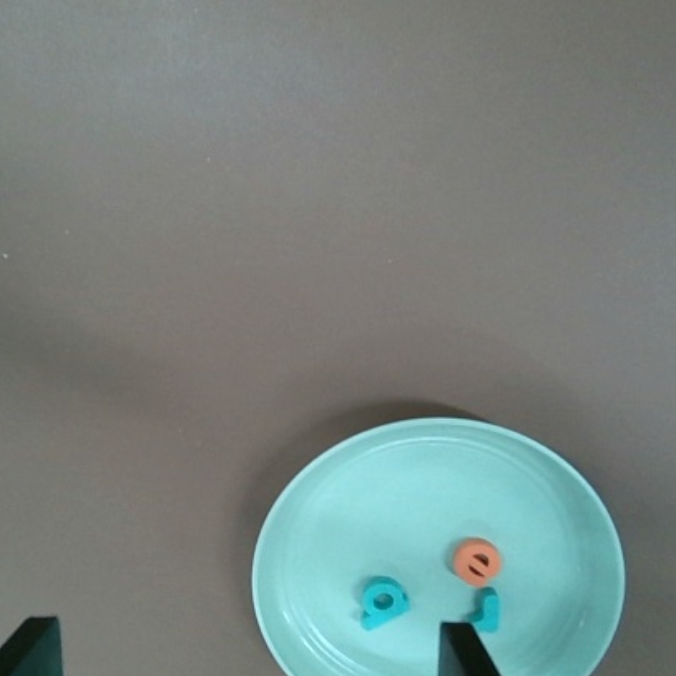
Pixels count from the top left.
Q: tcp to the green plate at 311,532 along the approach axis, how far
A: 19.7 centimeters
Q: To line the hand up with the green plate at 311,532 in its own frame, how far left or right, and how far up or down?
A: Right 2.0 centimeters, then down 3.7 centimeters
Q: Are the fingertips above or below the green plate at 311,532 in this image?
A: Below
